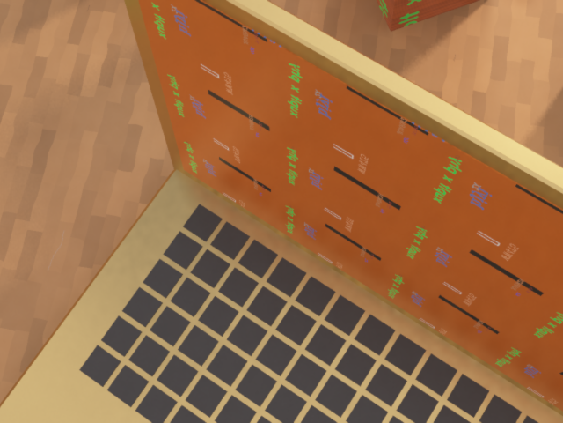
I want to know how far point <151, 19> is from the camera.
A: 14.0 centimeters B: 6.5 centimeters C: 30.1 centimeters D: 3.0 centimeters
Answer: C
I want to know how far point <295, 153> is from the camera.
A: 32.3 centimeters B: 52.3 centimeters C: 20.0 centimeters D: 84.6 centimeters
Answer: A
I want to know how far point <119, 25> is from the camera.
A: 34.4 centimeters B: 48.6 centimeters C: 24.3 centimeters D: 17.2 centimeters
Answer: B
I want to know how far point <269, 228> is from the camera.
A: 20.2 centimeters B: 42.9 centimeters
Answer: B
